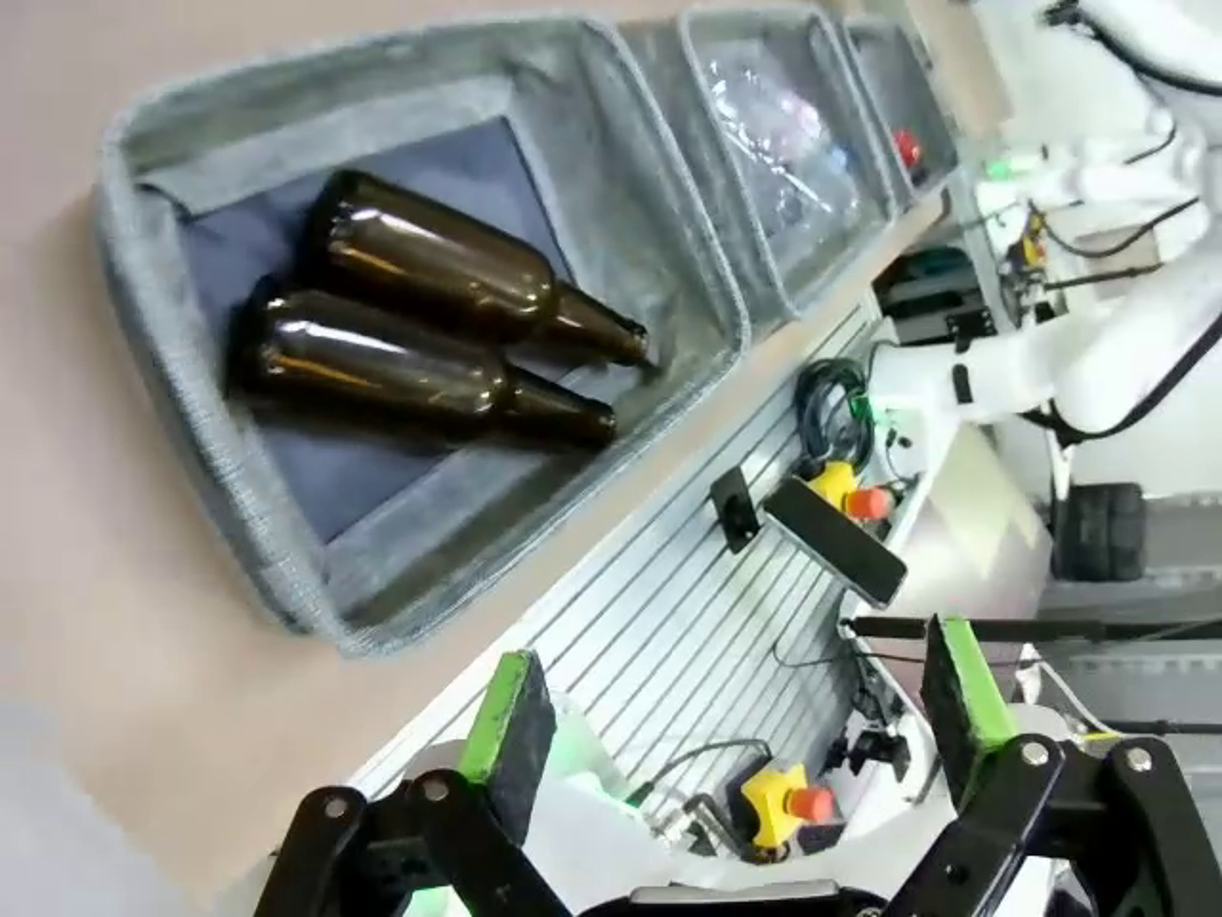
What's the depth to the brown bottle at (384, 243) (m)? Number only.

0.270

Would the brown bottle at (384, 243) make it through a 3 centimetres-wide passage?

nope

